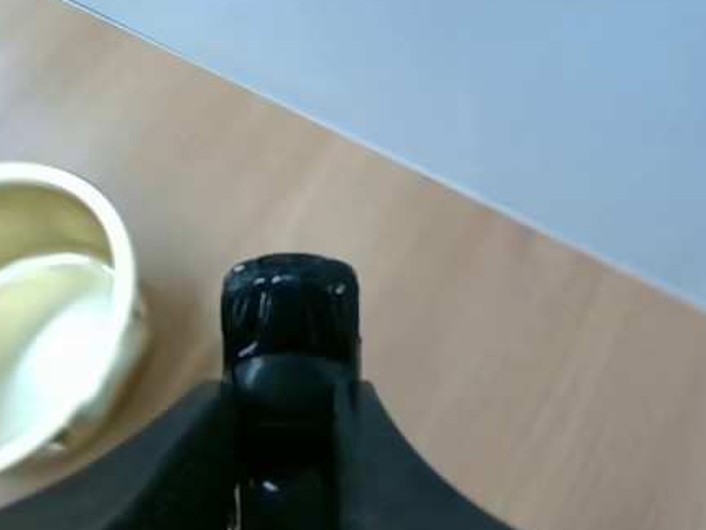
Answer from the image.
Operator: So how far away from us is the small black toy car at x=295, y=315 in this picture in millimetres? No need to be exact.
Robot: 115 mm.
Operator: Estimate depth: the spot at pixel x=78, y=224. Give it in millimetres. No need to be exact.
Robot: 356 mm.
Operator: Guess how far the spot at pixel x=428, y=88 is from the lens. Give it in millimetres. No need to be exact.
Robot: 316 mm.
Operator: Which of these two is further from the camera: the spot at pixel x=435, y=499, the spot at pixel x=562, y=372?
Robot: The spot at pixel x=562, y=372.
Operator: Relative to the camera, is the spot at pixel x=58, y=176 nearer than the spot at pixel x=196, y=91? Yes or no?
Robot: Yes.
Operator: What's the 3D distance the small black toy car at x=295, y=315 to the spot at pixel x=428, y=88 in millimetres? No need to be exact.
Robot: 229 mm.
